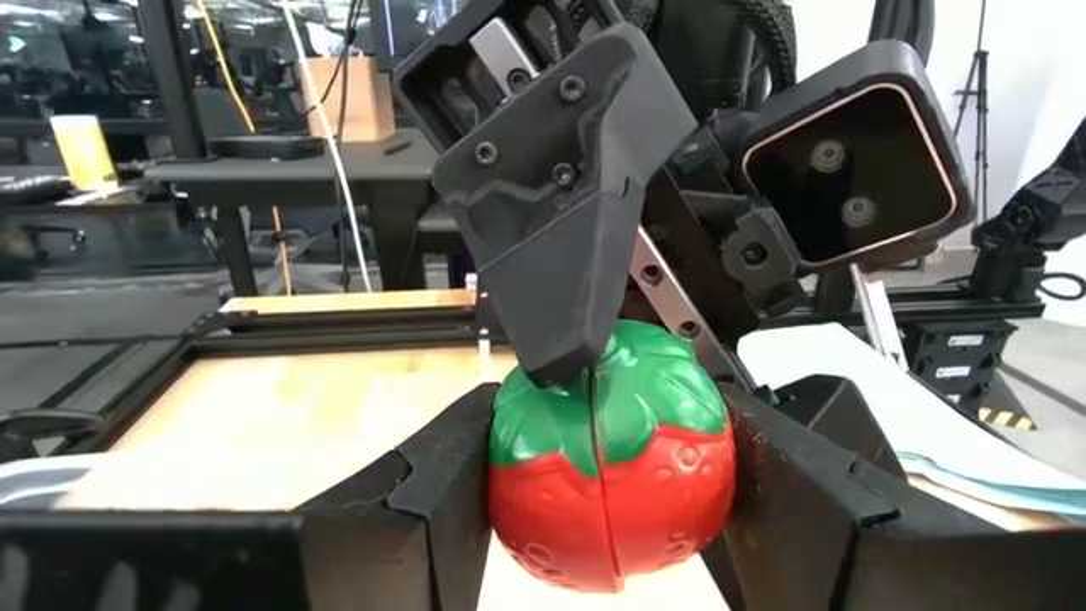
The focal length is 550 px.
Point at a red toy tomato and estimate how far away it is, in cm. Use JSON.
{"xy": [613, 477], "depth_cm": 8.1}
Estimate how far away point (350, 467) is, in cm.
42.4
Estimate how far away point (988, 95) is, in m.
2.892
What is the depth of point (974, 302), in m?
0.678
